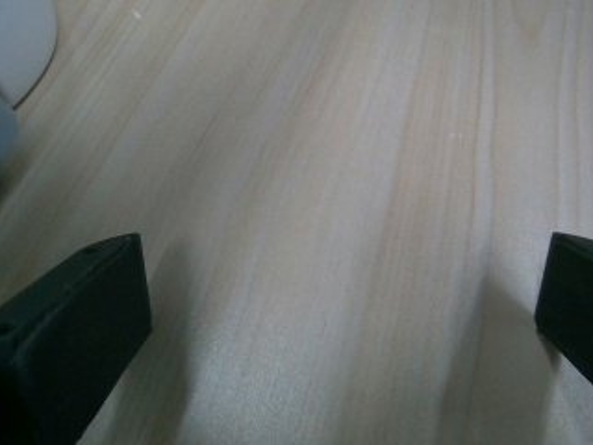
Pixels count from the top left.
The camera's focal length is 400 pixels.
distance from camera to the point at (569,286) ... 72 millimeters.
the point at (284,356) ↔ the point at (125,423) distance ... 37 millimeters.
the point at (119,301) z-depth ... 76 millimeters.
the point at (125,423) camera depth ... 88 millimeters.
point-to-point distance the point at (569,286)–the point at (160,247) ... 92 millimeters.
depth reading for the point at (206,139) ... 122 millimeters.
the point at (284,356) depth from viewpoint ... 94 millimeters.
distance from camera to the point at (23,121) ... 125 millimeters.
